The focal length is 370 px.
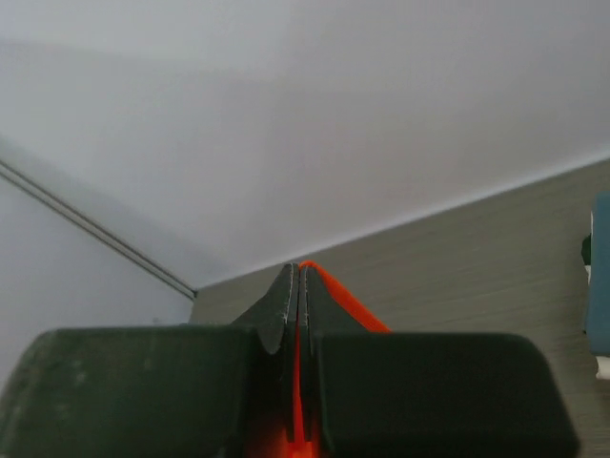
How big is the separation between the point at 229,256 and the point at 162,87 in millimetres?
458

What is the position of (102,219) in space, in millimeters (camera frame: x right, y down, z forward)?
(-508, -21, 924)

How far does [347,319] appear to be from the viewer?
91 millimetres

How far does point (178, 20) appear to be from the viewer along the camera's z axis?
1.774 ft

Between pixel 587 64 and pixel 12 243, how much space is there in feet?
3.57

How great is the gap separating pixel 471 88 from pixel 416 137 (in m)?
0.11

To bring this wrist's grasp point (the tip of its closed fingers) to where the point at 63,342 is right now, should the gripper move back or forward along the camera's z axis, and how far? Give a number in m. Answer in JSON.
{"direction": "back", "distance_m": 0.115}

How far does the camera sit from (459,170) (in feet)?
2.21

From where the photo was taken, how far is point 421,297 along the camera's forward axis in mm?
643

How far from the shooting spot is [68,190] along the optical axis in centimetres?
85.6

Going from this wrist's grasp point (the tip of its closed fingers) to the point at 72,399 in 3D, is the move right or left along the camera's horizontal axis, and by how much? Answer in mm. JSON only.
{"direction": "left", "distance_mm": 17}

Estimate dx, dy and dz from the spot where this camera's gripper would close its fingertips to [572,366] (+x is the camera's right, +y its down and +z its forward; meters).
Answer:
(0.335, 0.155, 0.312)

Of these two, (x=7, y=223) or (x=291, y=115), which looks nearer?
(x=291, y=115)

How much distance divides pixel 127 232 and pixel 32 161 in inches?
9.98

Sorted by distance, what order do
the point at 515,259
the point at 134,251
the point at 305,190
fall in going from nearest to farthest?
1. the point at 515,259
2. the point at 305,190
3. the point at 134,251

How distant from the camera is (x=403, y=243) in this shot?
0.74m

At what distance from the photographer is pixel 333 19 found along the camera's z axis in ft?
1.68

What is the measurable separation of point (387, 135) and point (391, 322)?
32.3 centimetres

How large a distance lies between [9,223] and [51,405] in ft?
3.23

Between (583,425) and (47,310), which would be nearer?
(583,425)

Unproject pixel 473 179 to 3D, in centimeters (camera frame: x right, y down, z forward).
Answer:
(30.7, -9.0, 68.4)

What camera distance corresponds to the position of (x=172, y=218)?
88.3 centimetres

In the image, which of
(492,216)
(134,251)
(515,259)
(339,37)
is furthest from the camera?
(134,251)

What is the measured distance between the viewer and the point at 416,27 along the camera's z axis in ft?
1.66

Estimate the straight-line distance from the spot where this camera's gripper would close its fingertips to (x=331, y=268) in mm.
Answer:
669

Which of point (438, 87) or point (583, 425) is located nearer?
point (583, 425)

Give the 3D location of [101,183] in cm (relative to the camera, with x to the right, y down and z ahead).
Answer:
(-45.6, -10.0, 82.4)
